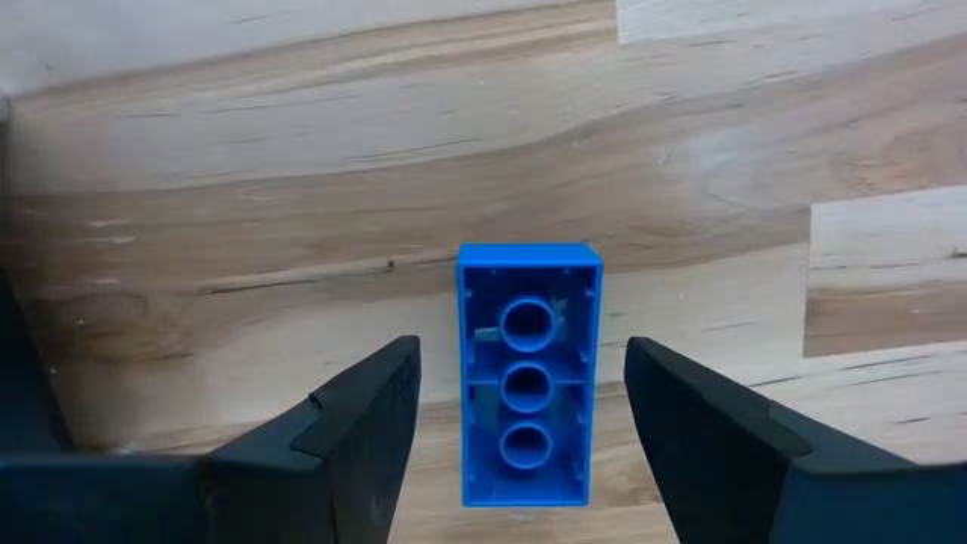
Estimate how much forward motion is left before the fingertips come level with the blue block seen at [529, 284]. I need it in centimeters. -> 0.7 centimeters
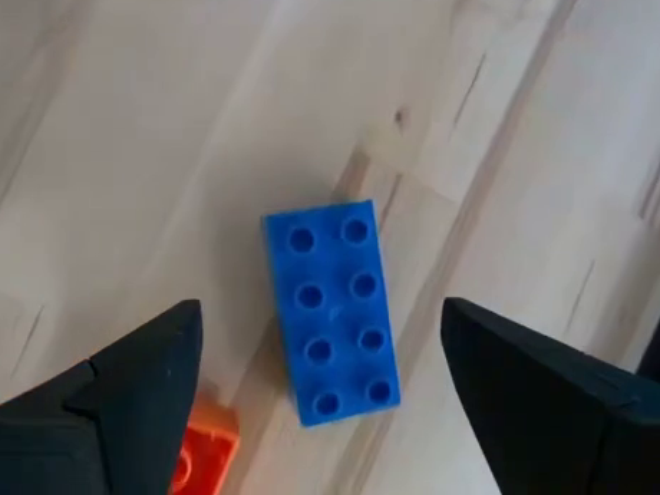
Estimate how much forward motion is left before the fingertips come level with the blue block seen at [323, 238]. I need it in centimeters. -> 3.4 centimeters
